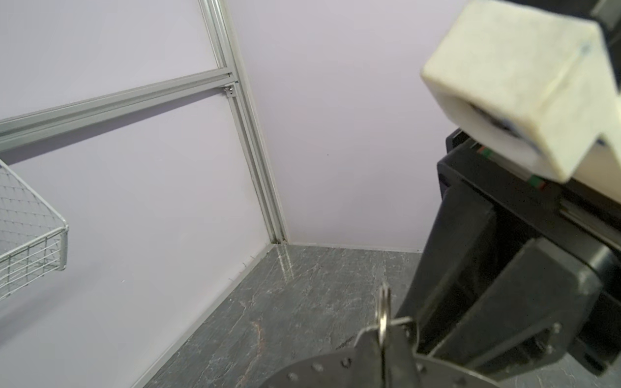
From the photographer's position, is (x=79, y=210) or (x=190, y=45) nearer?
(x=79, y=210)

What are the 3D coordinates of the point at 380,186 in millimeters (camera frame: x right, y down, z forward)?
(161, -16, 723)

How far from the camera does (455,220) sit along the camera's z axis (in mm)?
126

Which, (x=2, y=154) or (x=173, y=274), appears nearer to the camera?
(x=2, y=154)

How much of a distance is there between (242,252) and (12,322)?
1.285 ft

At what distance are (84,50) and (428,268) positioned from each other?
1.986 ft

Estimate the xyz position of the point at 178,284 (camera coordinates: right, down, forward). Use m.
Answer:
(-0.236, 0.155, 0.703)

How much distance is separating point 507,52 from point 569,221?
78mm

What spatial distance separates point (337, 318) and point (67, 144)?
0.48 meters

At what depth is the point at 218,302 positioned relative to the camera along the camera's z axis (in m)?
0.73

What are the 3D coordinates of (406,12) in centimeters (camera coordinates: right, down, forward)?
(17.2, -30.4, 54.6)

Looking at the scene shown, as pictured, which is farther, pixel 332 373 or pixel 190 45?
pixel 190 45

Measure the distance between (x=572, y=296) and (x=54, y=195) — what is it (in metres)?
0.61

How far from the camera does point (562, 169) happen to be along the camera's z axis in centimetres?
6.0

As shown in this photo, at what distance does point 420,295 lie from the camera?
0.12 meters

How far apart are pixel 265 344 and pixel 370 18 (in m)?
0.57

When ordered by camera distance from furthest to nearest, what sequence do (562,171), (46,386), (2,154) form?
(46,386) > (2,154) > (562,171)

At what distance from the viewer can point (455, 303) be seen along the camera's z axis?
12.5 centimetres

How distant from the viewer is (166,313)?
0.68m

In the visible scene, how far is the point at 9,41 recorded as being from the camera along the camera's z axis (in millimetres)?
477

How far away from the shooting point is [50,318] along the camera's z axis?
0.54 meters

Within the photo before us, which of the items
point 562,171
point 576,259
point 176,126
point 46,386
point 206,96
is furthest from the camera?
point 206,96

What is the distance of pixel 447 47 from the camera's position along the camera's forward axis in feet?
0.21
